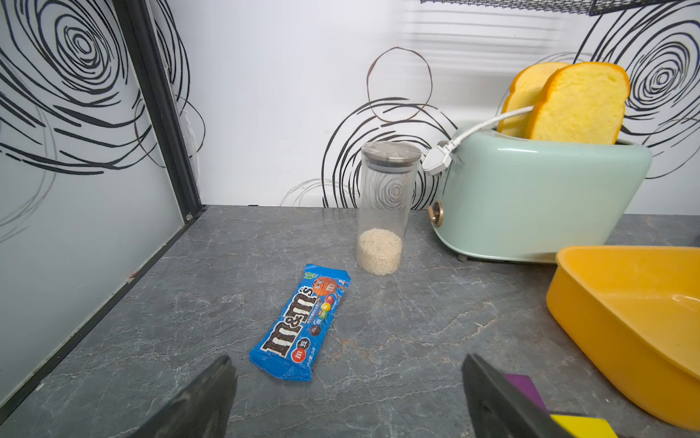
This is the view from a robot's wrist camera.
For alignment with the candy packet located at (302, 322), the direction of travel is left.
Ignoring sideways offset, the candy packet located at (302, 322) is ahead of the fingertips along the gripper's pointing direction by 119 millimeters.
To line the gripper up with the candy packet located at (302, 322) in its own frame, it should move 48 millimeters to the left and 114 millimeters down.
